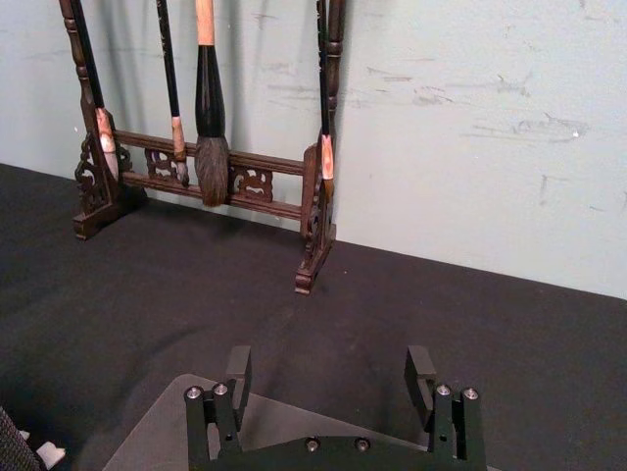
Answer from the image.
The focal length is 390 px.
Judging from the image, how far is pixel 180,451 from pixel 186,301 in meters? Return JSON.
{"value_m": 0.134}
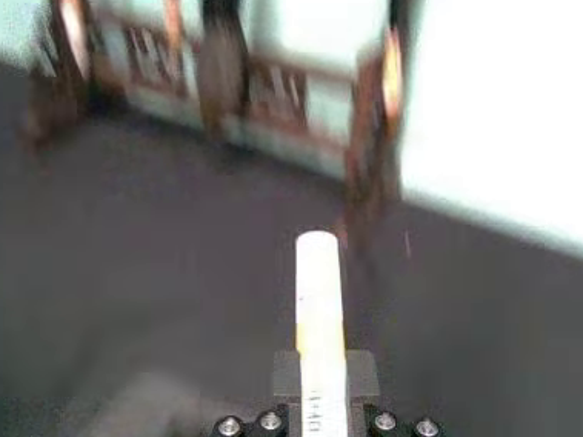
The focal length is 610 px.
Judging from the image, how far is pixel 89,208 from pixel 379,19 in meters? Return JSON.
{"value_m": 0.226}
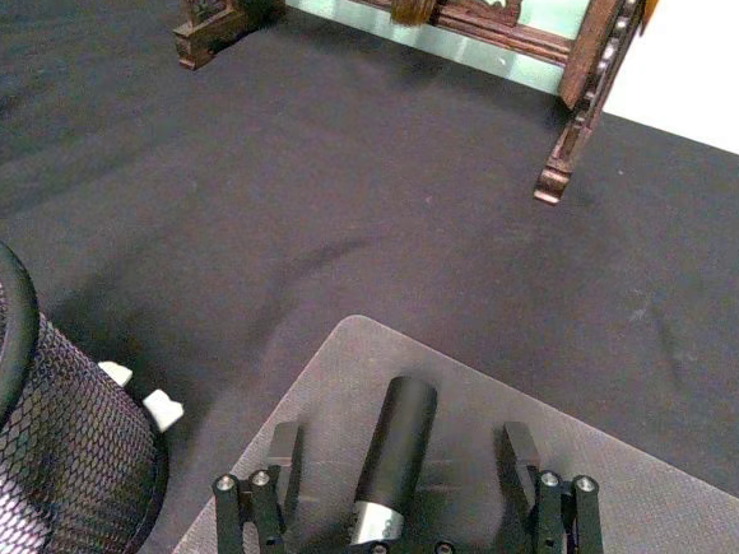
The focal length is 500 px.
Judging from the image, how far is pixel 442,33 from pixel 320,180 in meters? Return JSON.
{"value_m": 0.152}
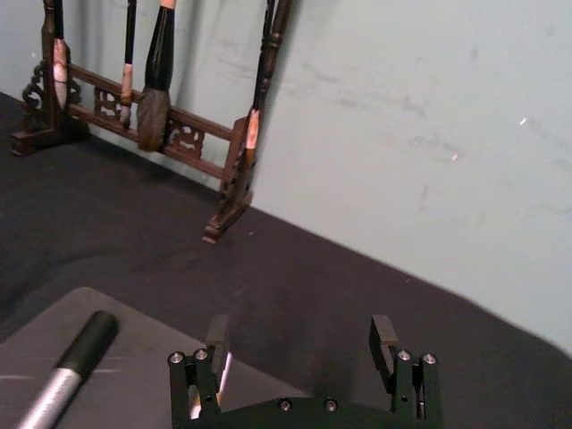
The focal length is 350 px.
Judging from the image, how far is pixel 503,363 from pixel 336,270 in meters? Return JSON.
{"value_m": 0.181}
